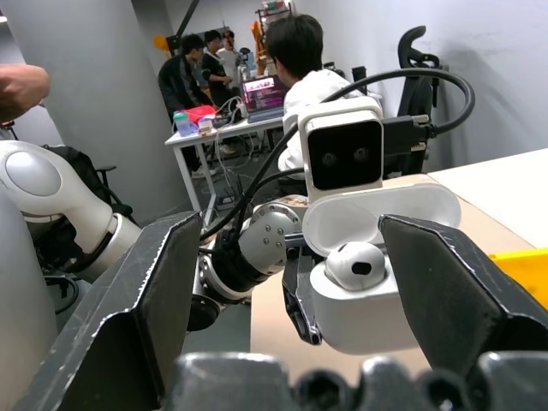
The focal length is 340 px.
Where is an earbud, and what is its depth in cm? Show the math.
Location: (354, 265)
Endpoints: (325, 266), (384, 266)
Size in pixels = 384 − 325 = 59 px
Actual size ≈ 2.4 cm
Depth = focal length × actual size / size in pixels = 340 × 2.4 / 59 = 13.8 cm
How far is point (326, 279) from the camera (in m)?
0.144
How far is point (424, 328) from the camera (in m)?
0.080
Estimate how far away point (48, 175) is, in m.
0.272
